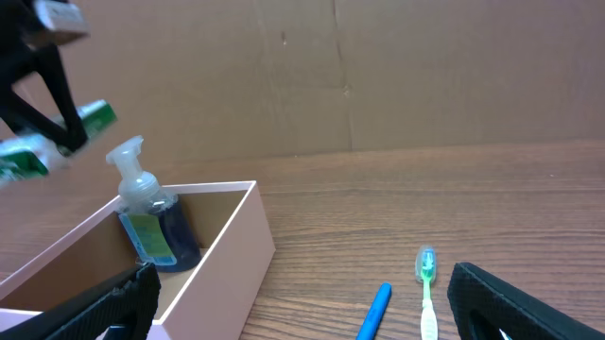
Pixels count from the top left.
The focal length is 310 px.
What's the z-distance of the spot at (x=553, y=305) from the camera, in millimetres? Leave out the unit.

265

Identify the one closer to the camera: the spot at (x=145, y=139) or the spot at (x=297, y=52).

spot at (x=297, y=52)

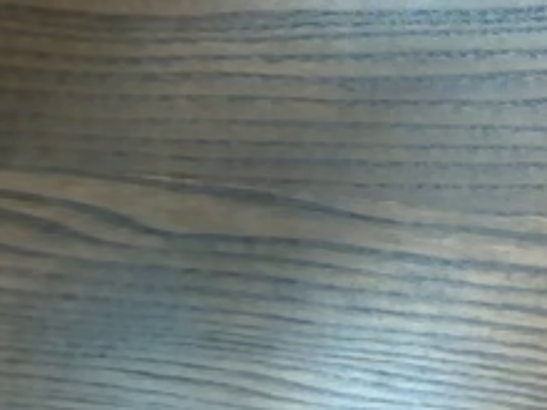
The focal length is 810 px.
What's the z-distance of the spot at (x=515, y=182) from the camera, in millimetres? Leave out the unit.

206

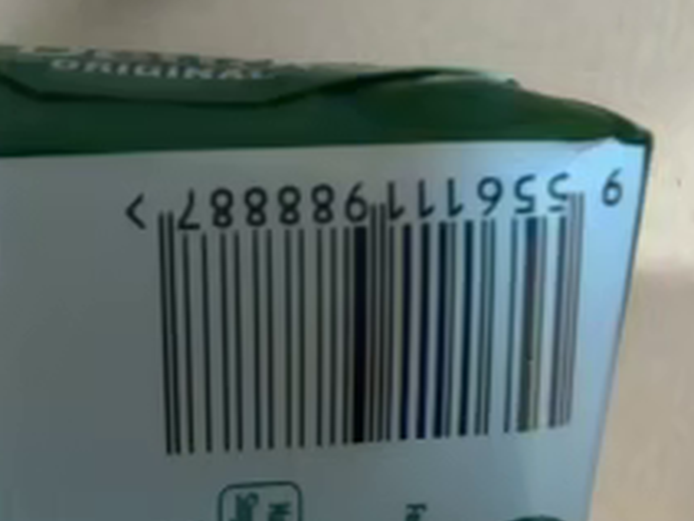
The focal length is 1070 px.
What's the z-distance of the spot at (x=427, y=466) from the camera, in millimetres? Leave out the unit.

67

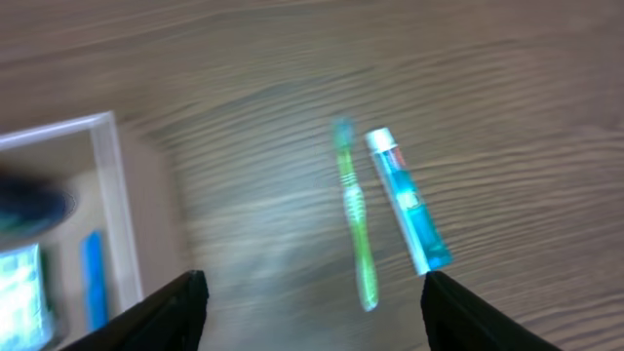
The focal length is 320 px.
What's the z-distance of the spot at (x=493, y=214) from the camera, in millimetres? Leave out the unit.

320

